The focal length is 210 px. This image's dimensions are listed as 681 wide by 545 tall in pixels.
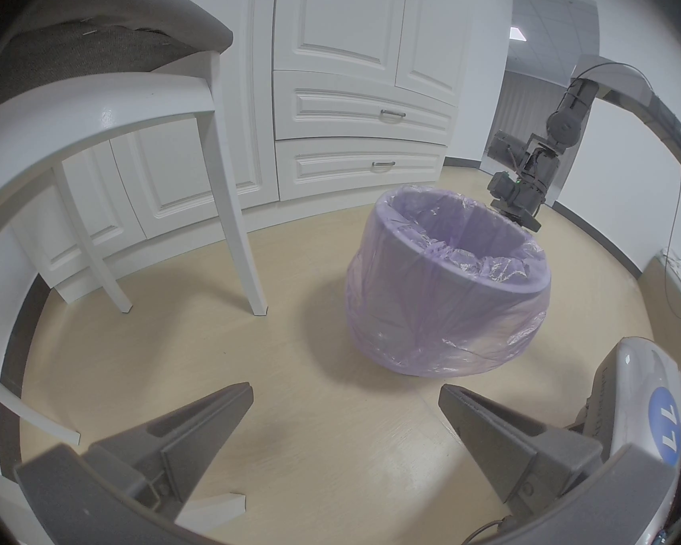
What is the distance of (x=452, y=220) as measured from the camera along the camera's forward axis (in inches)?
11.74

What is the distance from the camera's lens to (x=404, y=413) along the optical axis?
0.890 feet

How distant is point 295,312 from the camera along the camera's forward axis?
1.341ft

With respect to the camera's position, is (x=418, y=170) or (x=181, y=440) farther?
(x=418, y=170)

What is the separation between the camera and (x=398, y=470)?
0.675 ft

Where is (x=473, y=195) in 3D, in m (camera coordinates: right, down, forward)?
(0.845, -0.507, 1.146)

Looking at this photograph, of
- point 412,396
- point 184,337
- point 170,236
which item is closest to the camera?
point 412,396

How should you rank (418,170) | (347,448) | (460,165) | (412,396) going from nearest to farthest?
(347,448), (412,396), (418,170), (460,165)

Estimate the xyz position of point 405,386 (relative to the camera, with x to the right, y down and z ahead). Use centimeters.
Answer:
(10.9, 18.9, 30.6)

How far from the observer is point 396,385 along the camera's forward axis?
12.09 inches

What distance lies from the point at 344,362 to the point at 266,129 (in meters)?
0.57

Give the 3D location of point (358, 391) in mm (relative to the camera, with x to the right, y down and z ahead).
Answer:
(29, 189, 297)

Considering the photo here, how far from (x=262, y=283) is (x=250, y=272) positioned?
0.487ft

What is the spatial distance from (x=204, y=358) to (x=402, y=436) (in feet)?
1.17

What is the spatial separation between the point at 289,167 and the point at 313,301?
401 millimetres

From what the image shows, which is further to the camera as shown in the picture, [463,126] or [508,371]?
[463,126]

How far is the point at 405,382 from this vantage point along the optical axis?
31.1 cm

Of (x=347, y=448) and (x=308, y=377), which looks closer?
(x=347, y=448)

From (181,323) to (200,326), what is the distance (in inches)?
2.15

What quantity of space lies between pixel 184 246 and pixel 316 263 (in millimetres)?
405

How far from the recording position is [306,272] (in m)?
0.50

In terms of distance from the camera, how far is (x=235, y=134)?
1.403 ft

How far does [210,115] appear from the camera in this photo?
16.9 centimetres
